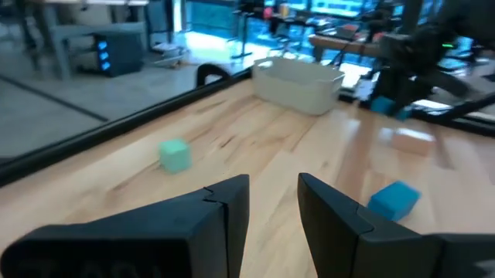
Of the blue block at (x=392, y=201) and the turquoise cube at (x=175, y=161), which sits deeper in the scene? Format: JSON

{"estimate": "turquoise cube"}

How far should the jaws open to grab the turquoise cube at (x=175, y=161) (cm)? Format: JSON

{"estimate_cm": 4}

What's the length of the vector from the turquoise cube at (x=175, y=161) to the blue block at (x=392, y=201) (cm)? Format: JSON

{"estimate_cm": 26}

